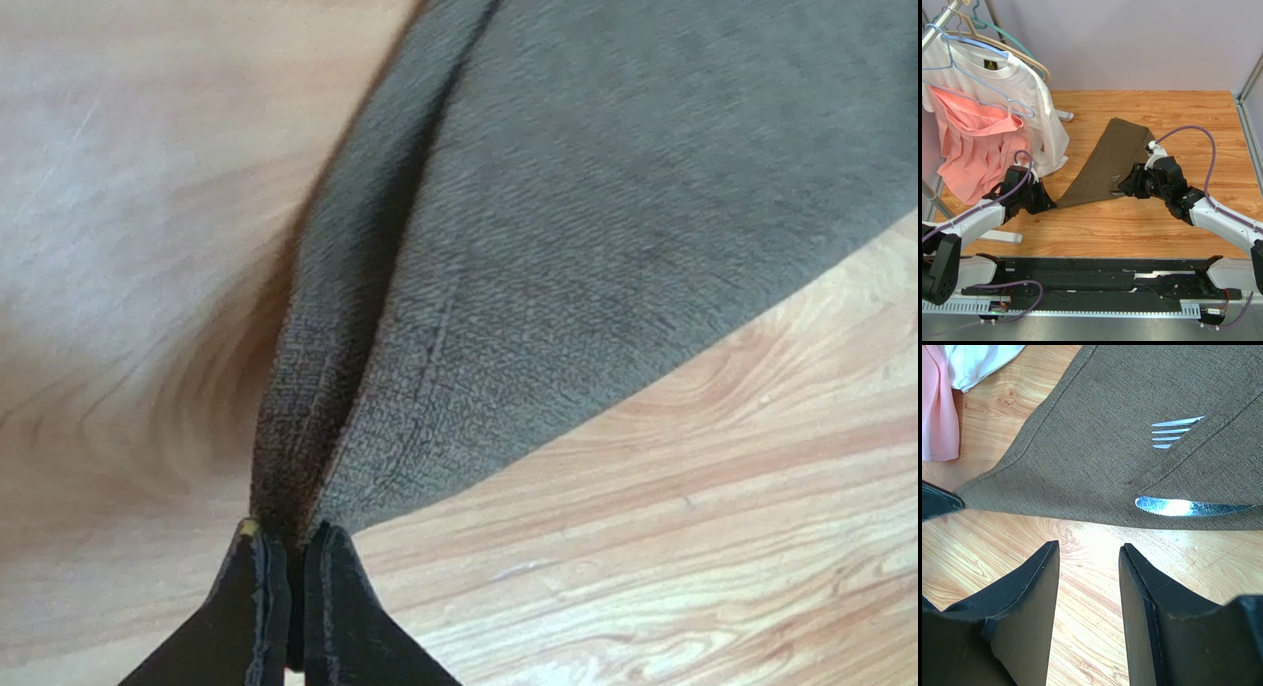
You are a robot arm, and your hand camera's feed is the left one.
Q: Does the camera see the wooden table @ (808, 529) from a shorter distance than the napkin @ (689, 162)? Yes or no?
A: no
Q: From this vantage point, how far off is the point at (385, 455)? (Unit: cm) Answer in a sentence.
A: The camera sees the point at (385, 455) at a depth of 15.7 centimeters.
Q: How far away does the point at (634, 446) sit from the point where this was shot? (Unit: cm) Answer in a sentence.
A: From the viewpoint of this photo, the point at (634, 446) is 23.2 centimeters away.
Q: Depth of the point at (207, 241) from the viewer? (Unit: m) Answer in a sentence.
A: From the lens, the point at (207, 241) is about 0.146 meters away.
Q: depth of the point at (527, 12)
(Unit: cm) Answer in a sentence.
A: Seen from the camera, the point at (527, 12) lies at a depth of 17.3 centimeters.
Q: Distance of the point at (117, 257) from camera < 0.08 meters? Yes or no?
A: no
